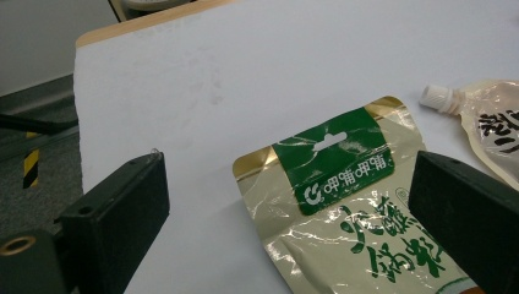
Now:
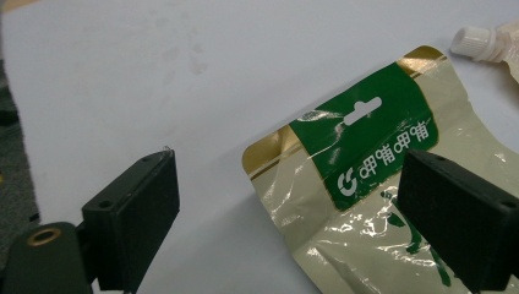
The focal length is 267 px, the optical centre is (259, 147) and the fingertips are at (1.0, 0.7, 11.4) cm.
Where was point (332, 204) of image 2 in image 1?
[298, 209]
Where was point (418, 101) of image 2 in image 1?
[378, 138]
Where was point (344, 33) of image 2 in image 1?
[334, 81]
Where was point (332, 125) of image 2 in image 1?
[305, 149]
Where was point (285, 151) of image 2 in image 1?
[266, 164]
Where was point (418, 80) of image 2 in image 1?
[379, 122]
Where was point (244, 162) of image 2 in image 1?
[233, 168]
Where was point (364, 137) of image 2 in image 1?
[330, 162]
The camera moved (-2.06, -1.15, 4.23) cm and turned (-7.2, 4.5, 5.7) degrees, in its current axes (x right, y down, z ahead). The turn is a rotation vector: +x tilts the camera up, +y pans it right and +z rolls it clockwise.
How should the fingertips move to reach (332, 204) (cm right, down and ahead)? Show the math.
Match in image 1: (298, 209)
Lens distortion: small
Without the rotation = (298, 209) rotated by (7.2, -4.5, -5.7) degrees = (280, 171)
Disparity in x = 280 - 332 = -52 px
Pixels from centre = 280 - 259 = 21 px
Depth = (focal length * move right - pixels from centre * move ahead) / disparity = (267 * (-2.06) - 21 * 4.23) / (-52) = (-550.02 - 88.83) / (-52) = -638.85 / (-52) = 12.3 cm
Right of the camera = (x - centre x) * depth / focal length = (332 - 259) * 12.3 / 267 = 3.4 cm
Down from the camera = (y - centre y) * depth / focal length = (204 - 147) * 12.3 / 267 = 2.6 cm
Offset = (right, down, depth) - fingertips = (3.4, 2.6, 12.3) - (1.0, 0.7, 11.4) = (2.4, 1.9, 0.9) cm
Between the fingers? no
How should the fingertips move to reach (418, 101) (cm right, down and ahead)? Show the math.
Match in image 1: (378, 138)
Lens distortion: small
Without the rotation = (378, 138) rotated by (7.2, -4.5, -5.7) degrees = (352, 94)
Disparity in x = 352 - 418 = -66 px
Pixels from centre = 352 - 259 = 93 px
Depth = (focal length * move right - pixels from centre * move ahead) / disparity = (267 * (-2.06) - 93 * 4.23) / (-66) = (-550.02 - 393.39) / (-66) = -943.41 / (-66) = 14.3 cm
Right of the camera = (x - centre x) * depth / focal length = (418 - 259) * 14.3 / 267 = 8.5 cm
Down from the camera = (y - centre y) * depth / focal length = (101 - 147) * 14.3 / 267 = -2.5 cm
Offset = (right, down, depth) - fingertips = (8.5, -2.5, 14.3) - (1.0, 0.7, 11.4) = (7.5, -3.2, 2.9) cm
Between the fingers? no
